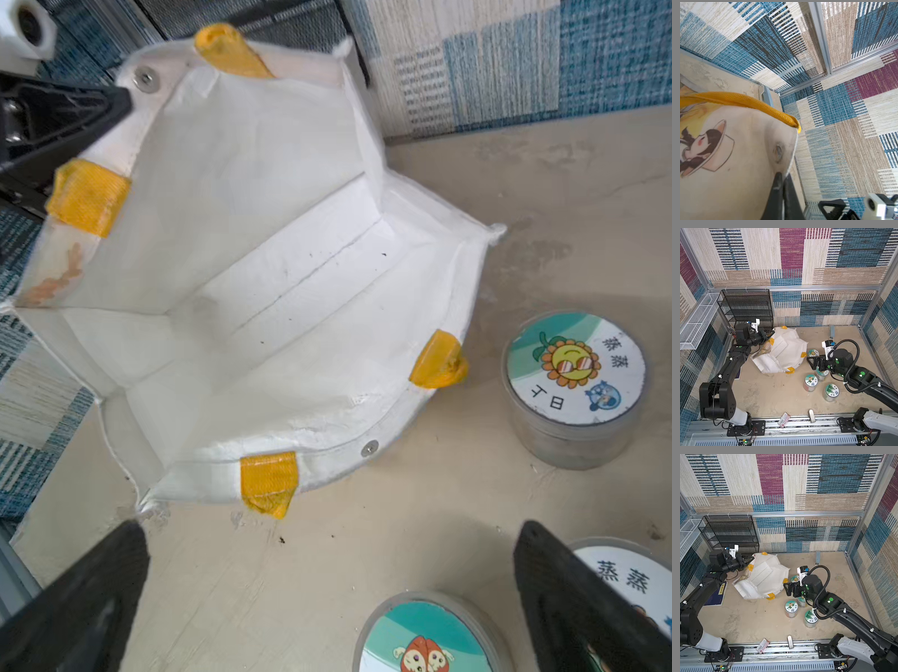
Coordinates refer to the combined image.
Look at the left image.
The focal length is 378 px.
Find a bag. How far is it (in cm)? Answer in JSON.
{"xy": [264, 262], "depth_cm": 37.7}
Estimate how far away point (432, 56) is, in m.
0.494
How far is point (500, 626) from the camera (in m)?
0.267
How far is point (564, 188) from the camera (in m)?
0.412
